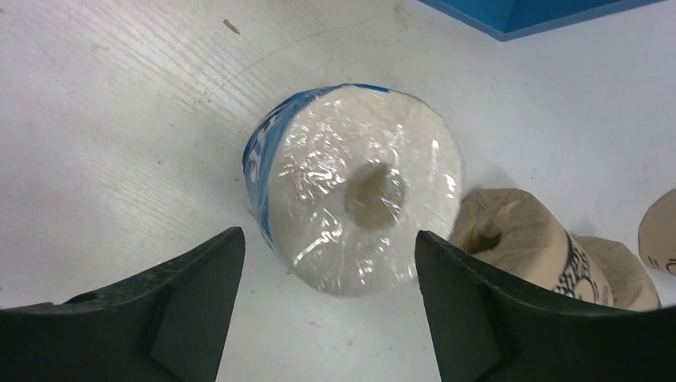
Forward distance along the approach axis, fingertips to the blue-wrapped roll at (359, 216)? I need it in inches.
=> 0.7 inches.
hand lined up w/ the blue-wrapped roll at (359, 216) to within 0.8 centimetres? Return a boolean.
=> False
